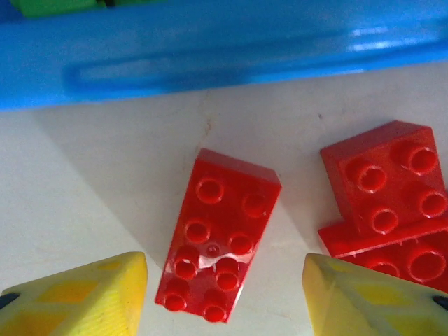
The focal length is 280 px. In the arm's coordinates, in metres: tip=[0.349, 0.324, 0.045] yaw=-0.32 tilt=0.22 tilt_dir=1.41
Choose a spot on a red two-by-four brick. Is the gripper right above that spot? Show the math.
Red two-by-four brick: at (218, 241)
Where the gripper would land: (227, 254)
Gap right in the picture ≈ -0.004 m
Gap up in the picture ≈ 0.005 m
Picture right, in the arm's axes = (cos(yaw), sin(yaw)) = (cos(-0.32), sin(-0.32)) = (0.949, -0.315)
Picture up, in the arm's axes = (-sin(yaw), cos(yaw)) = (0.315, 0.949)
Move = gap right * picture right + gap up * picture up = -0.004 * (0.949, -0.315) + 0.005 * (0.315, 0.949) = (-0.002, 0.006) m
Goal = tip + move = (0.349, 0.324) + (-0.002, 0.006) = (0.347, 0.330) m
Distance to move = sqrt((-0.002)^2 + 0.006^2) = 0.006 m
Lined up (within 0.02 m)? 0.006 < 0.02, so yes
